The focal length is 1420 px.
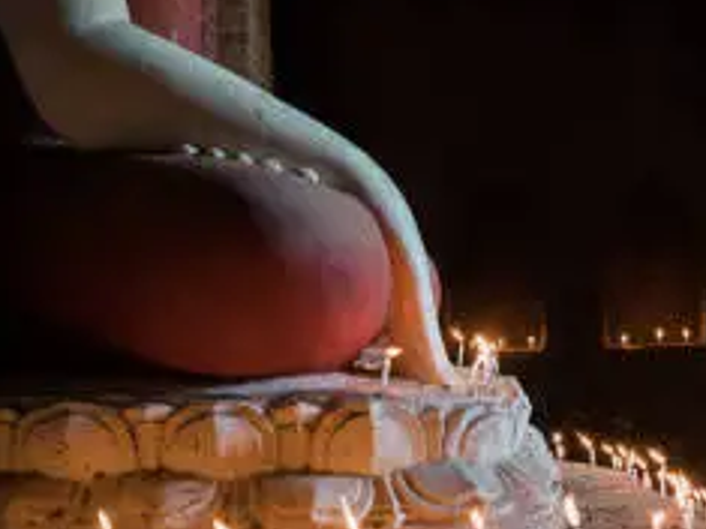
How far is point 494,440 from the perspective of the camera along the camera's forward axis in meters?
2.70

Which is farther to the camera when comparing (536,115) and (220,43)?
(536,115)

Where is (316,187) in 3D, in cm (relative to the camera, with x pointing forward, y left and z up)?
(280, 7, 15)

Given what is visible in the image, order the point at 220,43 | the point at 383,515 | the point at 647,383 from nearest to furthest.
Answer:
1. the point at 383,515
2. the point at 220,43
3. the point at 647,383

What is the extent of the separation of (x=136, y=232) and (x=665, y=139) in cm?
998

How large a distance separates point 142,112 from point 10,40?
336 mm

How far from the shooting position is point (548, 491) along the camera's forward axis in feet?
9.20

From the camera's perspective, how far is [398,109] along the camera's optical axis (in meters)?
12.1

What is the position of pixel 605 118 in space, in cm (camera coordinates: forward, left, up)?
(1210, -217, 125)

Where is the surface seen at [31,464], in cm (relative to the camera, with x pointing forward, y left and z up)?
(257, 57, -35)

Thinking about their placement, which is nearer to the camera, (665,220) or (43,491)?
(43,491)

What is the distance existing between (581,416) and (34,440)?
30.3 feet

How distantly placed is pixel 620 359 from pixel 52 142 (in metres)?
9.42

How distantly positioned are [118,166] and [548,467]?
1.06 meters

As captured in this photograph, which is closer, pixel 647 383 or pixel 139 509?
pixel 139 509

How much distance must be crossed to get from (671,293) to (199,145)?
32.0ft

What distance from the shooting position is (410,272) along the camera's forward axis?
2.97 meters

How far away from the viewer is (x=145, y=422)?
8.33 feet

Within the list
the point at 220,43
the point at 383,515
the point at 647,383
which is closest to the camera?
the point at 383,515

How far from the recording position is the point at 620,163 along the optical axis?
12118 mm

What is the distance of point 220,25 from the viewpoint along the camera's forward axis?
7.35 metres

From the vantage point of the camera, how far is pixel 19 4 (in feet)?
9.61

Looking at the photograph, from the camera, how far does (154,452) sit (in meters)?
2.55
